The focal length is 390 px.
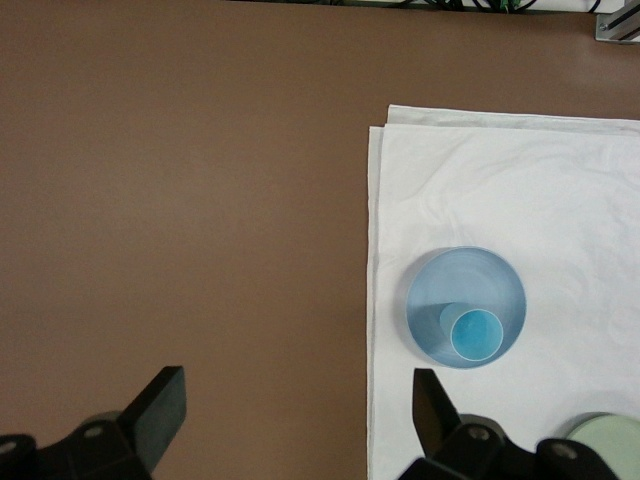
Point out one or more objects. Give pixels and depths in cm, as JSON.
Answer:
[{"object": "blue cup", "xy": [475, 332], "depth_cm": 59.3}, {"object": "blue plate", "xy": [467, 285], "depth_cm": 63.3}]

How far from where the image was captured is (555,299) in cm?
64.5

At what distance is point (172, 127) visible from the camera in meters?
0.613

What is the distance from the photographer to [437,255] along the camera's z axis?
0.630 metres

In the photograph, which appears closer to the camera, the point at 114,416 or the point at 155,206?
the point at 114,416

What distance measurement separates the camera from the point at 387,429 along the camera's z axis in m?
0.642

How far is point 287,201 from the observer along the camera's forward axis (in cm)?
62.5

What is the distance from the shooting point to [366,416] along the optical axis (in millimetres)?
643

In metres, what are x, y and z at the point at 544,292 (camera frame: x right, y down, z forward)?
(0.370, 0.081, 0.644)

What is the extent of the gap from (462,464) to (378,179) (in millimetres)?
563

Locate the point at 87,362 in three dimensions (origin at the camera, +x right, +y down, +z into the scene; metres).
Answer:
(-0.381, 0.191, 0.622)

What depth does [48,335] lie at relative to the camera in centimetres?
61.8

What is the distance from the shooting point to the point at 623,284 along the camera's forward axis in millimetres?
649

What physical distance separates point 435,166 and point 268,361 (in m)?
0.418

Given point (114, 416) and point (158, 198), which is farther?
point (158, 198)

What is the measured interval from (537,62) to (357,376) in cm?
59.6

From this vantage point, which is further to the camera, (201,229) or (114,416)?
(201,229)

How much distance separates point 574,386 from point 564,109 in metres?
0.467
